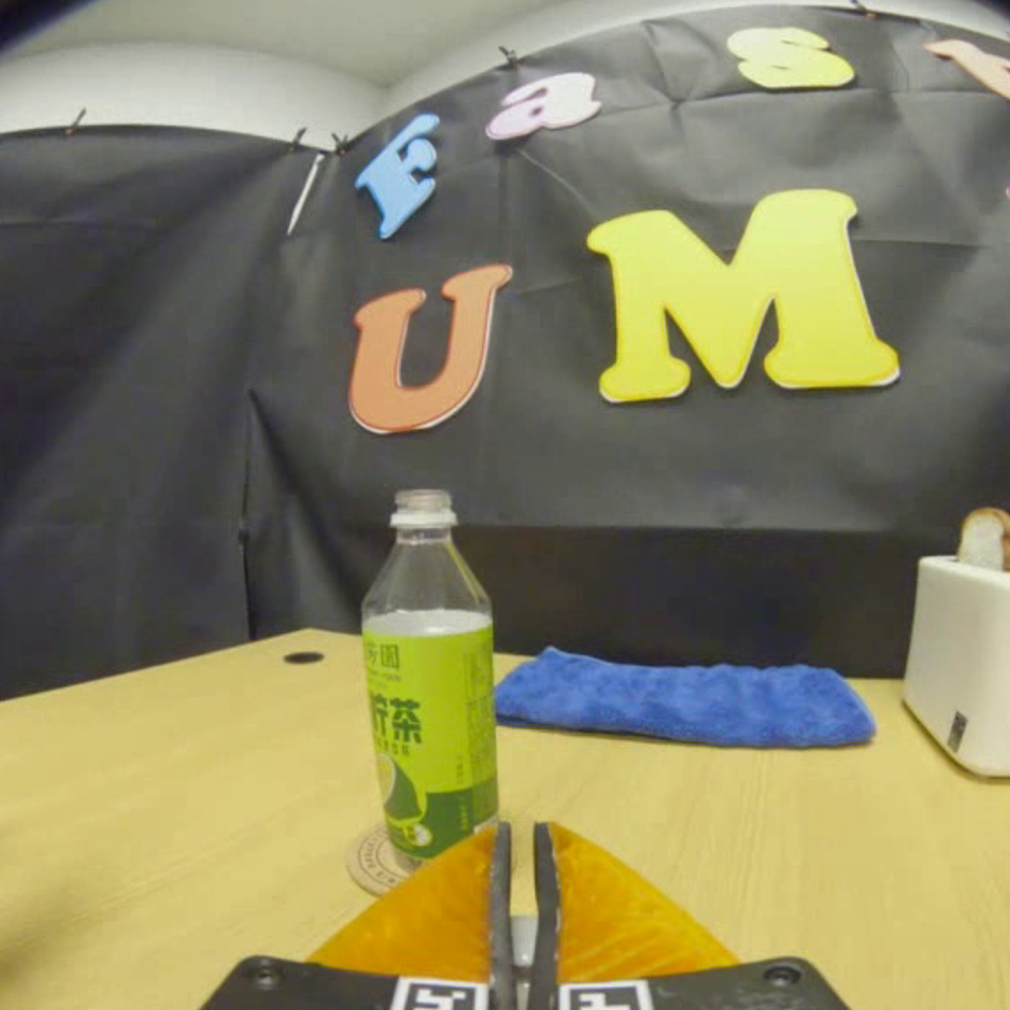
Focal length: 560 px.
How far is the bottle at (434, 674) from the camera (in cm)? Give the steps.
Physical size ≈ 5.4 cm
Edge pixels: (365, 676), (491, 673)
Apparent size = √((491 - 365)² + (676 - 673)²) = 126 px
Distance = focal length · physical size / apparent size = 560 · 5.4 / 126 = 24.0 cm
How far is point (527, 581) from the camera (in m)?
0.720
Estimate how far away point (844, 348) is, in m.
0.488
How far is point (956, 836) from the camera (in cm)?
23.4
